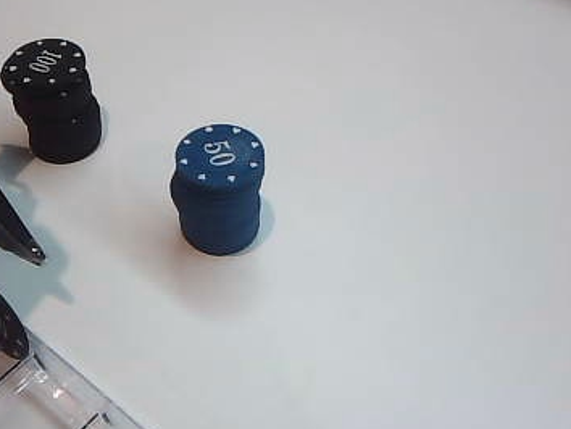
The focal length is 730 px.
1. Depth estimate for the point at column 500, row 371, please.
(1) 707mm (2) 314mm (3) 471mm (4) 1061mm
2
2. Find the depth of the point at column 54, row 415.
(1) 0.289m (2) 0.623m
1
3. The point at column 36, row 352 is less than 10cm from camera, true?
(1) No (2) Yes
1
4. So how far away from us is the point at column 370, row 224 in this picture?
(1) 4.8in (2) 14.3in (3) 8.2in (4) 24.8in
2
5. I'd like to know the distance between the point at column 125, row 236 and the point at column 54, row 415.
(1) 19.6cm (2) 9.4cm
2
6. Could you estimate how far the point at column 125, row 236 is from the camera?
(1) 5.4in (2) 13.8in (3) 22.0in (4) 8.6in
2
